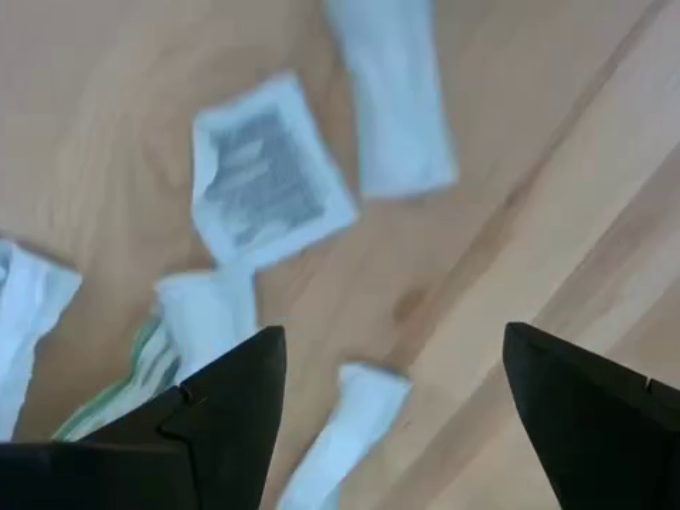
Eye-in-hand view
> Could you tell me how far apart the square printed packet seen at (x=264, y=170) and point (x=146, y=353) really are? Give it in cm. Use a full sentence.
Measured in 3D, the distance from the square printed packet seen at (x=264, y=170) to point (x=146, y=353) is 8.0 cm.
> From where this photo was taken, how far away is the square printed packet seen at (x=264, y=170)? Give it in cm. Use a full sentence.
The depth of the square printed packet seen at (x=264, y=170) is 15.1 cm.
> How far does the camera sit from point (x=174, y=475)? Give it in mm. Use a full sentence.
Point (x=174, y=475) sits 55 mm from the camera.
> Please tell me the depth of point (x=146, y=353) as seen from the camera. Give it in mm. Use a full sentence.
Point (x=146, y=353) is at a depth of 168 mm.
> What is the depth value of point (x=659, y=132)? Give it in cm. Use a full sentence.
The camera is separated from point (x=659, y=132) by 16.7 cm.
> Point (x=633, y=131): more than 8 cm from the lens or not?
yes
